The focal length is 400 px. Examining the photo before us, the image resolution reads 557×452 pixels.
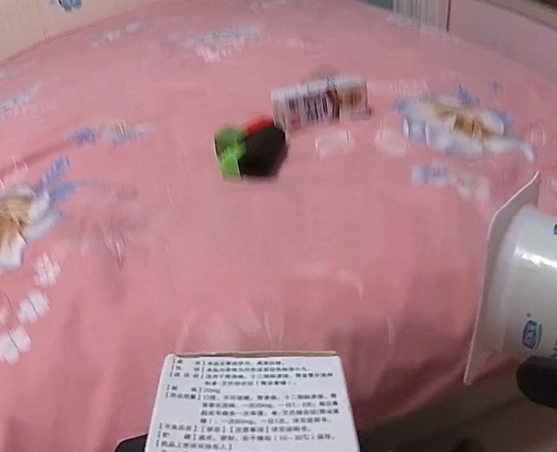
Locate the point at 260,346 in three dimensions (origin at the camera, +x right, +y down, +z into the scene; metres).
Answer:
(-0.011, 0.072, 0.228)

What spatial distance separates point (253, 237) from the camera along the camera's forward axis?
294 mm

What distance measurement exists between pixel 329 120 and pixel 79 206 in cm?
31.2

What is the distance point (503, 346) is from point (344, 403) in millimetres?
59

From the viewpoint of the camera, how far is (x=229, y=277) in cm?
26.1

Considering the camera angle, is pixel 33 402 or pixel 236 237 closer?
pixel 33 402

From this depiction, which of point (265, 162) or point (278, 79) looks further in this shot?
point (278, 79)

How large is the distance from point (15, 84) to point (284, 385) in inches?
56.15

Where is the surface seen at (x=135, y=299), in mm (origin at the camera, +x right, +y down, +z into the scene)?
(-99, 48, 256)

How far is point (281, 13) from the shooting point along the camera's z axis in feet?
4.003

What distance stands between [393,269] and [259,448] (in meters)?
0.211

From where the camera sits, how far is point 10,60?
1.568m

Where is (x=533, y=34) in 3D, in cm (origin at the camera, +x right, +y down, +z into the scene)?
(109.6, -90.9, 130.3)

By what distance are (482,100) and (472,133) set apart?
0.446 ft

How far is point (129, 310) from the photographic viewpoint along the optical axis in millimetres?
248

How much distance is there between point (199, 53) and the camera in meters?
0.843

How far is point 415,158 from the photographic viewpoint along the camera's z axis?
40.3 centimetres

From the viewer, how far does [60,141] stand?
1.713ft

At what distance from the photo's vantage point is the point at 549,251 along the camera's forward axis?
91 millimetres

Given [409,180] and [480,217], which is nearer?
[480,217]

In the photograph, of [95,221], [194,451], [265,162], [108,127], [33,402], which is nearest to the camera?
[194,451]

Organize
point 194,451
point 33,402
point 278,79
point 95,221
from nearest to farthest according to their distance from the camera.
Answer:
point 194,451 < point 33,402 < point 95,221 < point 278,79

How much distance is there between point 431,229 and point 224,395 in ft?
0.825
